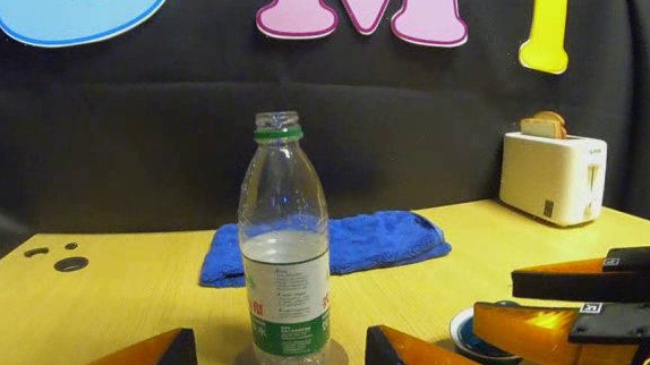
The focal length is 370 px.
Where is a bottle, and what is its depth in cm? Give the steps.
Pixel: (283, 198)
Opposite edges: (240, 247), (328, 243)
Span in pixels = √((328 − 240)² + (247 − 243)²) = 88 px
True span ≈ 5.3 cm
Depth = focal length × true span / span in pixels = 370 × 5.3 / 88 = 22.3 cm
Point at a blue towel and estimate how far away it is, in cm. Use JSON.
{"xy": [384, 238], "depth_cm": 46.8}
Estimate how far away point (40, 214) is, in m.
0.508
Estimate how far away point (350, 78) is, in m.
0.502
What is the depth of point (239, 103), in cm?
48.8
